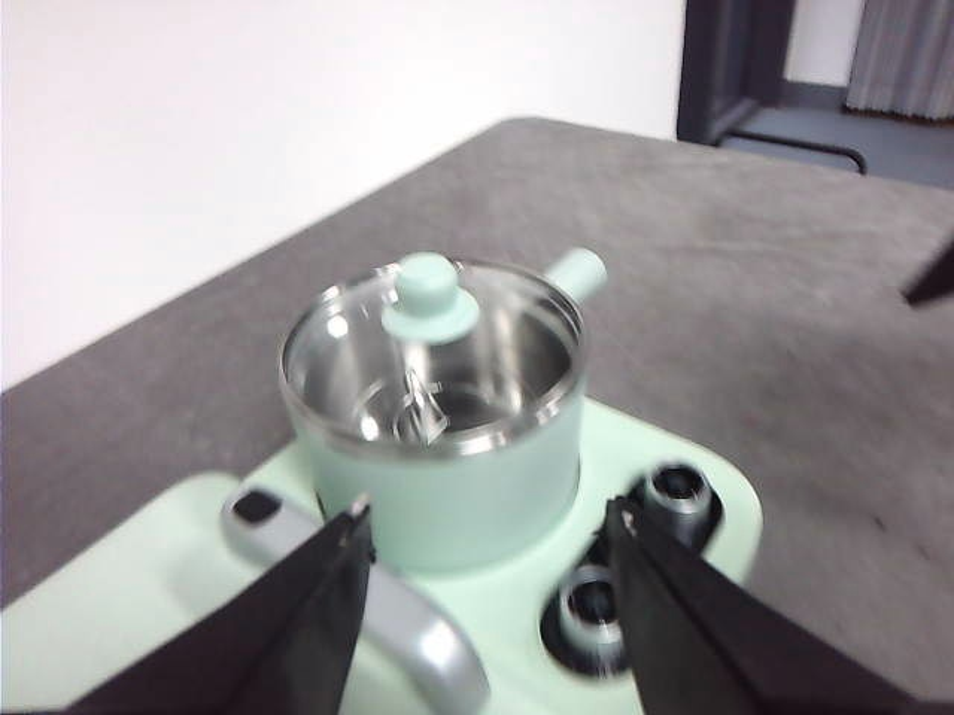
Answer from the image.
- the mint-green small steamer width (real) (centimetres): 14.2
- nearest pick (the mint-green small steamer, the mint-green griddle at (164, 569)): mint-green griddle
